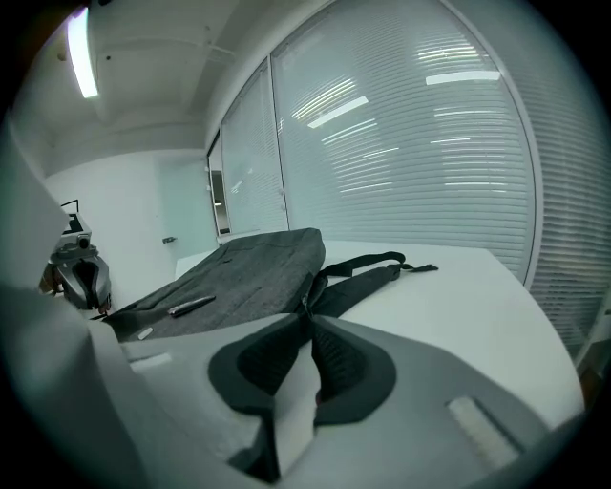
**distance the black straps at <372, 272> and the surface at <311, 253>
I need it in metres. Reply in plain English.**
It's about 0.112 metres.

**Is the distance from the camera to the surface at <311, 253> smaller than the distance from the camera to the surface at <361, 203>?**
Yes.

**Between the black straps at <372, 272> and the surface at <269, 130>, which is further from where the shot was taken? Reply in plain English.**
That would be the surface at <269, 130>.

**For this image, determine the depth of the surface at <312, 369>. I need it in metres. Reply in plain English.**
0.106 metres from the camera.

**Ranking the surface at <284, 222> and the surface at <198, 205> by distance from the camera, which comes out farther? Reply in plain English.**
The surface at <198, 205> is deeper.

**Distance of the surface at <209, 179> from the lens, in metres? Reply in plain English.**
Close to 2.137 metres.

